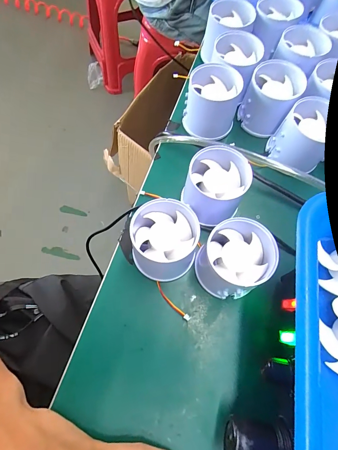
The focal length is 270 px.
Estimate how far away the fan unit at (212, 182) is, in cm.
23.8
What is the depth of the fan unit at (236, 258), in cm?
21.8
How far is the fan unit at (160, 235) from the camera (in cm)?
22.4
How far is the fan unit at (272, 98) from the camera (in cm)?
28.6
